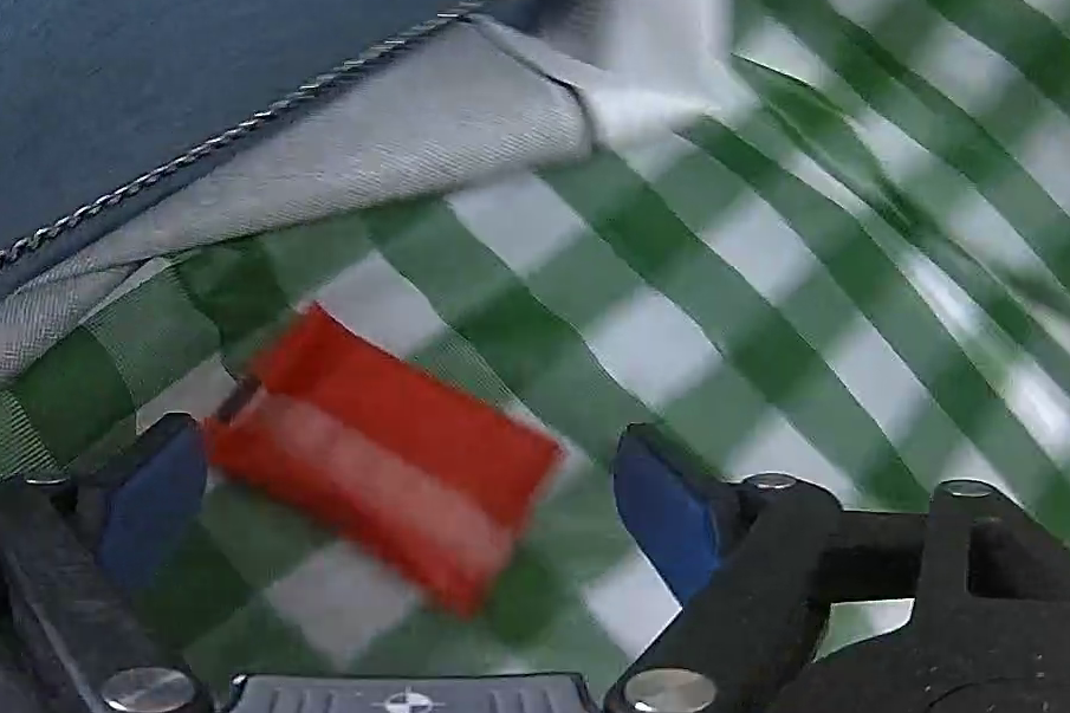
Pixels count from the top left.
Prompt: closest to cam between the green-and-white checked cloth and the red packet?
Response: The red packet

Prompt: I'm curious how long the red packet is.
Response: 8.0 cm

